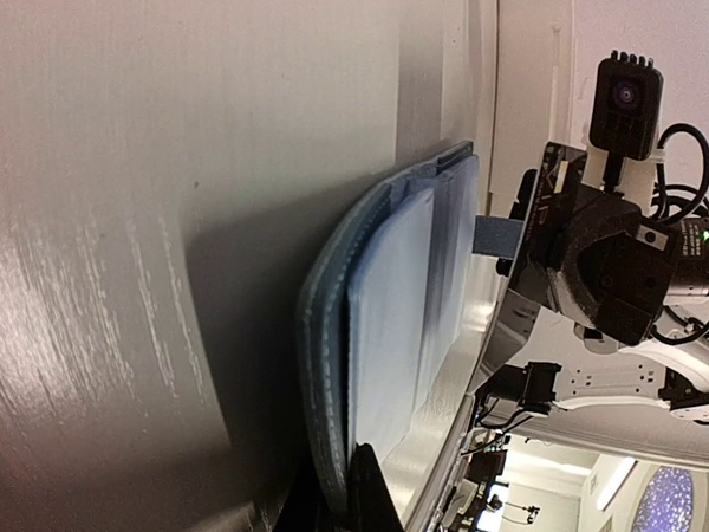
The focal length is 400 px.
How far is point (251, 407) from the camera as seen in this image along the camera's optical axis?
0.068 metres

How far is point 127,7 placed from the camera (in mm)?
31

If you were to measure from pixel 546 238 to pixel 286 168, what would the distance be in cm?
10.3

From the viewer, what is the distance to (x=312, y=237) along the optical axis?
76 millimetres

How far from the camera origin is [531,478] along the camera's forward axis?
4.613 metres

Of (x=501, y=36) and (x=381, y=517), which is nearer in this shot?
(x=381, y=517)

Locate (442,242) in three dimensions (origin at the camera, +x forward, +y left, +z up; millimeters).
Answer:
(132, -29, 8)

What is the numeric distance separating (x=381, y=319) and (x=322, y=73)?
0.052m

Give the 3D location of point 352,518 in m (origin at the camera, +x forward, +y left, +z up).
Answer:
(0.069, 0.000, -0.049)

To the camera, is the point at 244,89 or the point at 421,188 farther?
the point at 421,188

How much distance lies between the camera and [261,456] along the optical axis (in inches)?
2.91

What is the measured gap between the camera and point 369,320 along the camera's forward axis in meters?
0.079

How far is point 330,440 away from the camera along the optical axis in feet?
0.226

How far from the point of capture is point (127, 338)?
0.042 metres

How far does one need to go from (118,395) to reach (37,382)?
0.038 feet

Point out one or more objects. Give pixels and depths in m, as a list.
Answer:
- card (496, 234): 0.202 m

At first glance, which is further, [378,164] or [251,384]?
[378,164]
